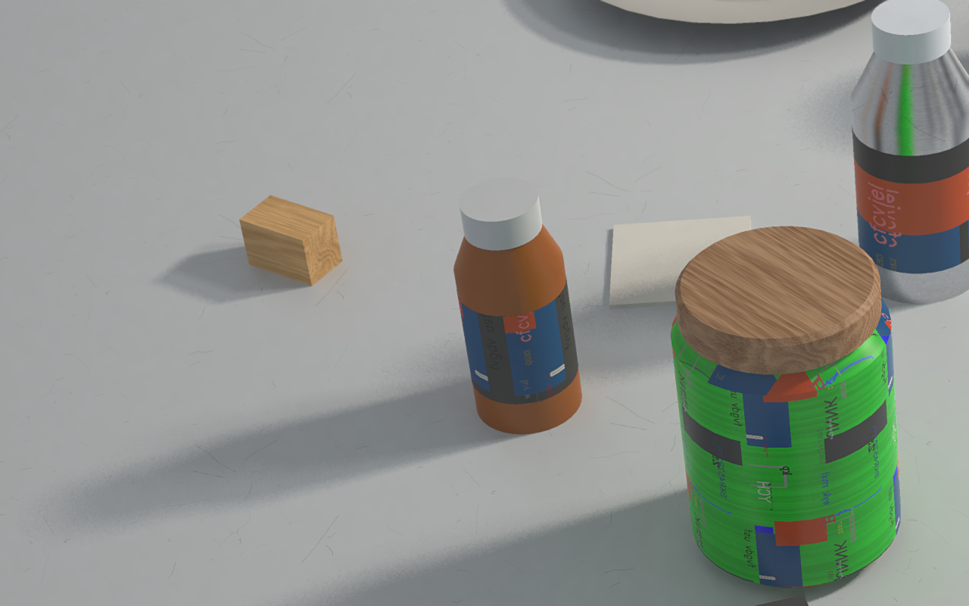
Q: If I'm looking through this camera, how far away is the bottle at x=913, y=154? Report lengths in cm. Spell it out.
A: one hundred four centimetres
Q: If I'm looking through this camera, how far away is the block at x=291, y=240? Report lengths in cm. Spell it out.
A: one hundred thirteen centimetres
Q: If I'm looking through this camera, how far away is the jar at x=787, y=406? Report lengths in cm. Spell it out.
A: eighty-nine centimetres
